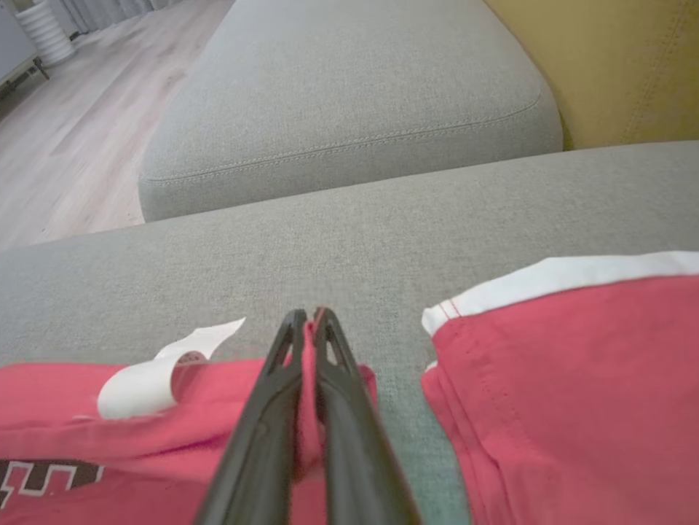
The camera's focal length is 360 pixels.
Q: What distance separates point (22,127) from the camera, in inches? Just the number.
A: 67.5
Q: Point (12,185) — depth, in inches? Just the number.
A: 51.0
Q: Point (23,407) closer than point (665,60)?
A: Yes
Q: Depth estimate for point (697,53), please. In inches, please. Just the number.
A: 13.1
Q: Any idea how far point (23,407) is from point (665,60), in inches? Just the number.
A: 20.3
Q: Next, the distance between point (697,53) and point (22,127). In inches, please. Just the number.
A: 98.5
